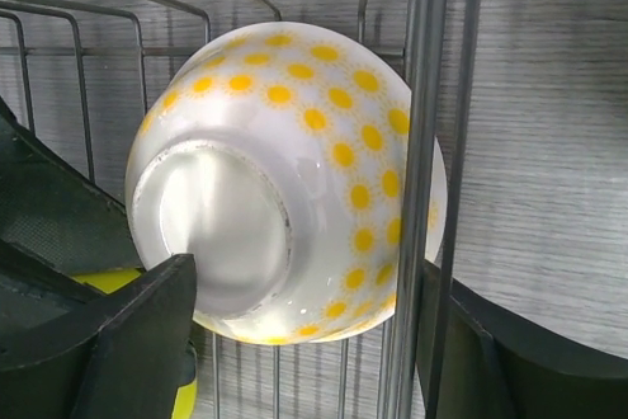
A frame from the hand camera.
the patterned bowl near (264, 173) axial distance ahead of gripper: 0.8 cm.
the patterned bowl near (264, 173) offset from gripper (L/R): 0.8 cm to the left.
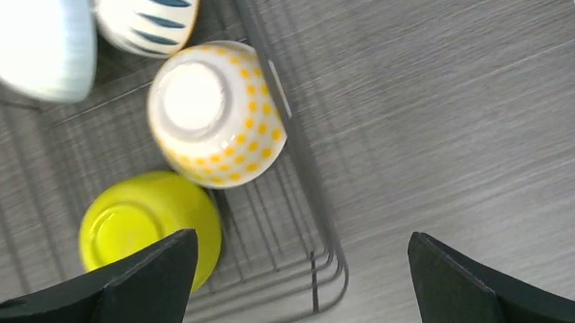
the dotted bowl near (214, 120) axial distance ahead of gripper: 12.5 cm.
the yellow-green bowl near (141, 210) offset from gripper (L/R): 11.8 cm to the left.
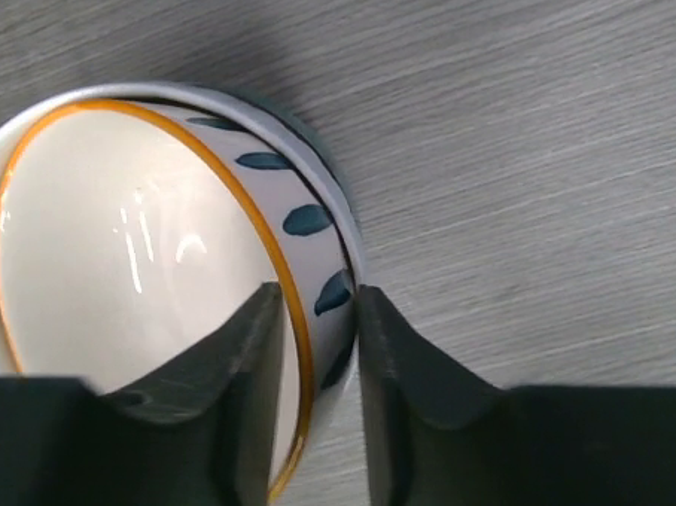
the bowl near (301, 252) offset from gripper (L/R): 0.3 cm to the left.
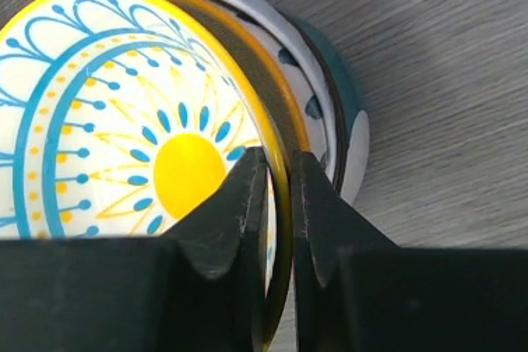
the patterned bowl near (104, 97) offset from gripper (L/R): 6.3 cm to the left.
